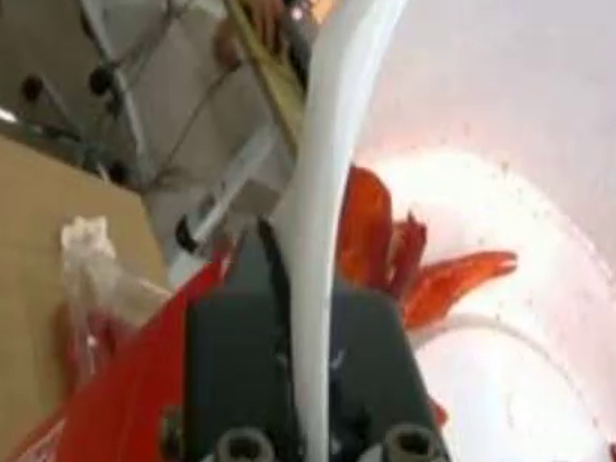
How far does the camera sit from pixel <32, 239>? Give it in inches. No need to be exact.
26 in or so.
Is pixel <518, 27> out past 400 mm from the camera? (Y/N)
N.
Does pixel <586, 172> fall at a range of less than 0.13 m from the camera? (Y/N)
N.
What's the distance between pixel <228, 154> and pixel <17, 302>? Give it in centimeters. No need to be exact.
approx 125 cm
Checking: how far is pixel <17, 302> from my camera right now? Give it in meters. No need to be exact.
Its depth is about 0.59 m.
